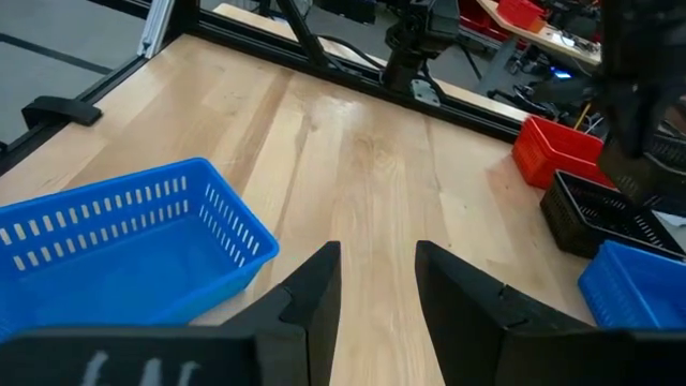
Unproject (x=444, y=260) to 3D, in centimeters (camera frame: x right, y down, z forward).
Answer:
(2.5, 1.7, 8.9)

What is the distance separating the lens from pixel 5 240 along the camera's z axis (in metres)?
0.212

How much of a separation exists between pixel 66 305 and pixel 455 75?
3413mm

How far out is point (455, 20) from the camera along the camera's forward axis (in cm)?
51.4

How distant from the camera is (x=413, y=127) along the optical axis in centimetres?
56.4

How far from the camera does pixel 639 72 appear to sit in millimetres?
323

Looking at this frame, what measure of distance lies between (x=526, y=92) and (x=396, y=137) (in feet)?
10.297

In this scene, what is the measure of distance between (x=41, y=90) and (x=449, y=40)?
1.878 metres

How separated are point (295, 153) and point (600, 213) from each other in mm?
467

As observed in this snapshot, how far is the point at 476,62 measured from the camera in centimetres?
378.1

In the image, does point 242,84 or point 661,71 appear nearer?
point 661,71

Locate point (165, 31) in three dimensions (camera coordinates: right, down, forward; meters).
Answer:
(-0.269, -0.243, 0.512)

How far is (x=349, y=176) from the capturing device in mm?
422

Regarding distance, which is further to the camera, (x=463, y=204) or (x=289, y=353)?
(x=463, y=204)

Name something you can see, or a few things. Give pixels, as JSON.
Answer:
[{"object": "red basket", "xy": [557, 150]}]

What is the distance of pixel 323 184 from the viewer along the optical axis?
1.297 ft

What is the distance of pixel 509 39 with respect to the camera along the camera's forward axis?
2.278 meters

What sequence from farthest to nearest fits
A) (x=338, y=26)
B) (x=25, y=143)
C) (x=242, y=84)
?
(x=338, y=26) → (x=242, y=84) → (x=25, y=143)
